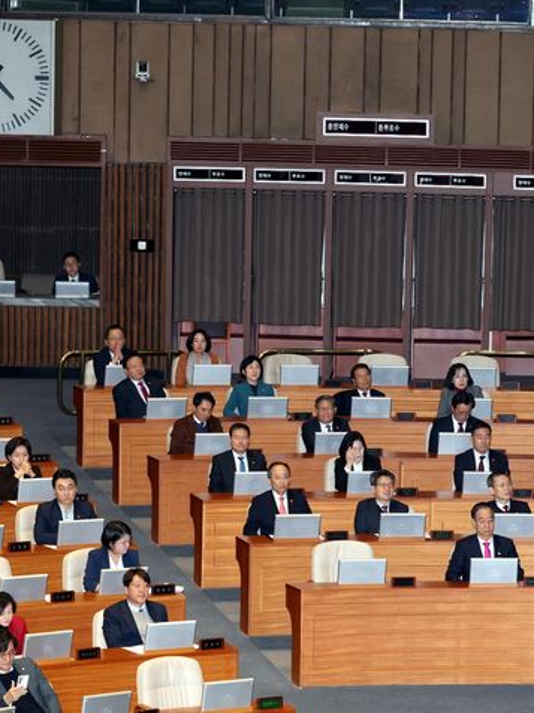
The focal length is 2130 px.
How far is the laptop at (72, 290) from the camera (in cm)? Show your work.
Endpoints: (54, 290), (90, 291)
Real size ≈ 36.9 cm
Apparent size = sqrt((90 - 54)^2 + (291 - 290)^2) = 36 px
Depth = focal length * real size / apparent size = 2130 * 36.9 / 36 = 2183.2 cm
